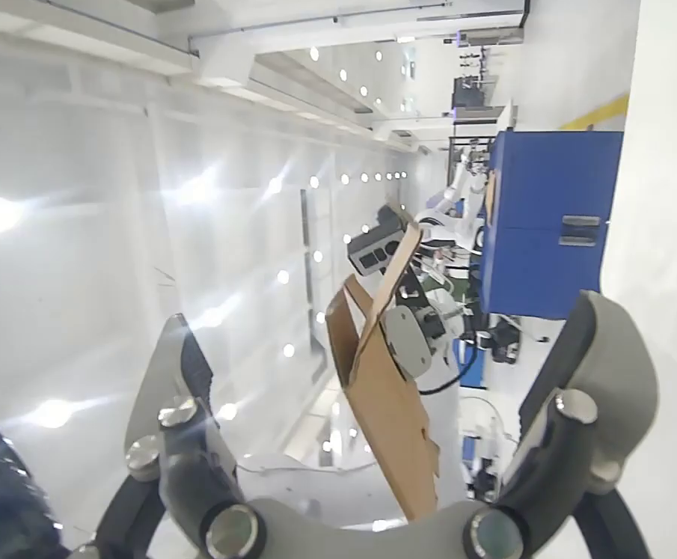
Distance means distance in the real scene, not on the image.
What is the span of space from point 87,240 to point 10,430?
1.792 metres

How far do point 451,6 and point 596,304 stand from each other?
5.471 meters

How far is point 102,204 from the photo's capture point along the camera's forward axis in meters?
3.692

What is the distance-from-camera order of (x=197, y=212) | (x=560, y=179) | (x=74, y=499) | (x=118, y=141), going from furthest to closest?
(x=197, y=212) → (x=118, y=141) → (x=74, y=499) → (x=560, y=179)

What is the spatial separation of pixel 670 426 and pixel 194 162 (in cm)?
501.1

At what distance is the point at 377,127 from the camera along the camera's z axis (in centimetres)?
726.0

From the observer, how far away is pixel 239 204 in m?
5.131

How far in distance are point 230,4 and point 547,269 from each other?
482.5cm

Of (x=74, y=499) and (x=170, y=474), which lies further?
(x=74, y=499)

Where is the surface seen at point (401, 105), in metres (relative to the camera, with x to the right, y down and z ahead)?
(1.324, -3.401, 6.973)

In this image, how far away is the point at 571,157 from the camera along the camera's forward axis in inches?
41.44

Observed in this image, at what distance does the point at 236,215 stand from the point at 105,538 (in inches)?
207.60

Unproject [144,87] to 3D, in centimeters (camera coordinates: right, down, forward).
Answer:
(-215.5, -217.0, 411.6)

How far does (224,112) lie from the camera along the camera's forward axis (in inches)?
197.84

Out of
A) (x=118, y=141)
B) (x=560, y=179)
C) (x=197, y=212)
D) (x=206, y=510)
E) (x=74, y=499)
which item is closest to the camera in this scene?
(x=206, y=510)

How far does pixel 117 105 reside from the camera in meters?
3.869

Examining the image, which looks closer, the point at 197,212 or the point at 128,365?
the point at 128,365

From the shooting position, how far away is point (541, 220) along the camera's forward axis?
112.2cm

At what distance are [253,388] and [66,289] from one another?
2.628 metres

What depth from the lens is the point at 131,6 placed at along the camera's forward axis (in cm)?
390.4

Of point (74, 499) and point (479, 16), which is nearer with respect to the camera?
point (74, 499)

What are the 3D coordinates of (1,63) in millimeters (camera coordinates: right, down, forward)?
(-2905, -1871, 3046)

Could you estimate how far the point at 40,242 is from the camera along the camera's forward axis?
10.634 ft
